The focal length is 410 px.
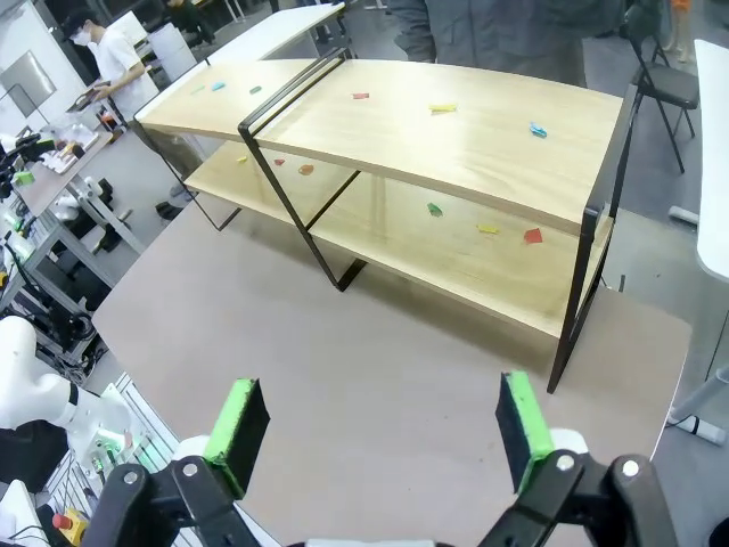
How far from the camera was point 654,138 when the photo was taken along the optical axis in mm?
1609

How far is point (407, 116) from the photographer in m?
0.406

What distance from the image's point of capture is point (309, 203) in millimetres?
656

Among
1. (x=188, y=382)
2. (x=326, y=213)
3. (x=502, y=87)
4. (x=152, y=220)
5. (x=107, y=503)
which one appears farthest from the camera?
(x=152, y=220)

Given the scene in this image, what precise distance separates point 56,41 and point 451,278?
6148mm

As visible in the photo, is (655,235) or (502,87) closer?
(502,87)

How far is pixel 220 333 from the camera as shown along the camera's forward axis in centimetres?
76.7

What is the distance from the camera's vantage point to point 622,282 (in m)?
1.278

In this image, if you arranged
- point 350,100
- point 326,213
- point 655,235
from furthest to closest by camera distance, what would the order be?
point 655,235
point 326,213
point 350,100

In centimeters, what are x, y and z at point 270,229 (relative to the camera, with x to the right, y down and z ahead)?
(-21.0, -11.7, 89.7)

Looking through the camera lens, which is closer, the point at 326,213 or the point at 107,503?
the point at 107,503

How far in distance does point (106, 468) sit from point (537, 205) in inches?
39.53

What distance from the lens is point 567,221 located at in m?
0.283

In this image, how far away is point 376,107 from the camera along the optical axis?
1.414 ft

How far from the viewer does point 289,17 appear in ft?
6.378

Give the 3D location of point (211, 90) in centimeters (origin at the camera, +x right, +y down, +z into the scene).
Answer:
(-27.4, -34.1, 64.5)

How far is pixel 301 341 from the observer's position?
27.59 inches

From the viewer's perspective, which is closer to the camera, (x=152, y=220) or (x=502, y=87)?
(x=502, y=87)

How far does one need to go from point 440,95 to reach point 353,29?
3.594m

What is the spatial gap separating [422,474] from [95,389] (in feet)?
7.018

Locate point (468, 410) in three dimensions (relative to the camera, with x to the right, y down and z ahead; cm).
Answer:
(14.7, 18.2, 55.0)

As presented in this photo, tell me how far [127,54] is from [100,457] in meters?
2.057

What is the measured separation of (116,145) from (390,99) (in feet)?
15.138
